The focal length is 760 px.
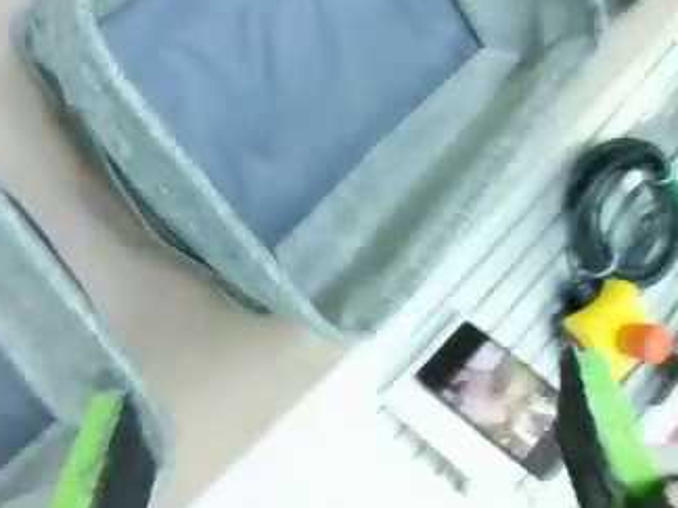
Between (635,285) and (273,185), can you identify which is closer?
(273,185)

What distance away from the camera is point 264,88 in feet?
1.387

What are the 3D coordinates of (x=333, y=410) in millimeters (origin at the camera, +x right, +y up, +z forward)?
(-4, -130, 621)

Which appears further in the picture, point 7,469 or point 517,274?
point 517,274

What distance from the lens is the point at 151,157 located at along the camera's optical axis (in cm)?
30.7

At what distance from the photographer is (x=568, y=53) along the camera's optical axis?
45.7cm

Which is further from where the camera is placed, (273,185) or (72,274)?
(273,185)

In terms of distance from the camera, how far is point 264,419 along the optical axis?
44.3cm

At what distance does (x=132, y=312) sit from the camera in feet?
1.318

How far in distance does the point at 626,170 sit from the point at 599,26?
0.327 meters

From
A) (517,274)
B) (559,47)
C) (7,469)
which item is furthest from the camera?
(517,274)

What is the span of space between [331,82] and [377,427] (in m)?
0.323

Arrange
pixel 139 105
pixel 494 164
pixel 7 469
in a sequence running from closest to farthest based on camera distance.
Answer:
1. pixel 139 105
2. pixel 7 469
3. pixel 494 164

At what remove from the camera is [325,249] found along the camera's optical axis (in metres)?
0.438

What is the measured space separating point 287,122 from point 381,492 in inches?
14.41

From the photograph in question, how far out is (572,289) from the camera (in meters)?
0.741

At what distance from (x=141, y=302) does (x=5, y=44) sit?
0.157 meters

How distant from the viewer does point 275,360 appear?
444mm

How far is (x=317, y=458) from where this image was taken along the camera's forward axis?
61.6cm

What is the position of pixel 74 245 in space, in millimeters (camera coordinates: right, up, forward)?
(-139, 3, 384)

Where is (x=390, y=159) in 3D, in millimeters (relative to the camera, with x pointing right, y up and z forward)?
(32, 57, 461)

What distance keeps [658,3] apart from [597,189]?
8.04 inches

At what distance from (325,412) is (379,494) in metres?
0.098
